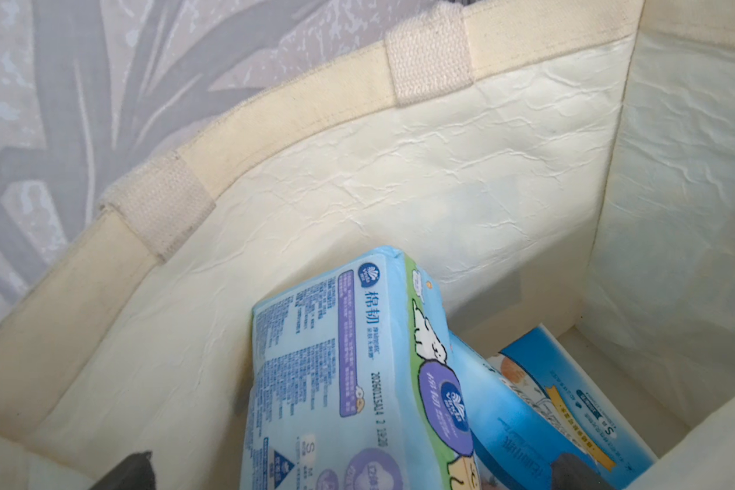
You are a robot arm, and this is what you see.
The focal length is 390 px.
Which is horizontally closer to the left edge of the image, the blue floral pack at column 562, row 408 or the paler blue tissue pack at column 343, row 408?
Answer:
the paler blue tissue pack
If you cut the picture in two and binned the half with the blue floral pack at column 562, row 408, which half, left or right, did you bin?
Answer:
right
Which statement about distance from the camera is true: the blue floral pack at column 562, row 408 is nearer or the paler blue tissue pack at column 343, row 408 is nearer?
Answer:
the paler blue tissue pack is nearer
